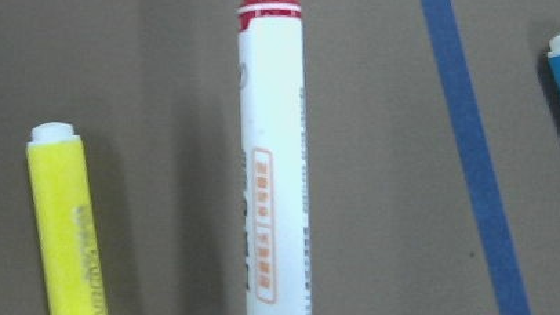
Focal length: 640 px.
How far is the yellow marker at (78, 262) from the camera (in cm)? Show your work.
Actual size ≈ 1.6 cm
Edge pixels: (43, 268), (99, 260)
Apparent size = √((99 − 43)² + (268 − 260)²) = 57 px
Depth = focal length × actual size ÷ apparent size = 640 × 1.6 ÷ 57 = 18.0 cm
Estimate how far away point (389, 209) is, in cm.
20.2
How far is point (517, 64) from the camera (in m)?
0.210
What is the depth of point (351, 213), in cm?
20.1
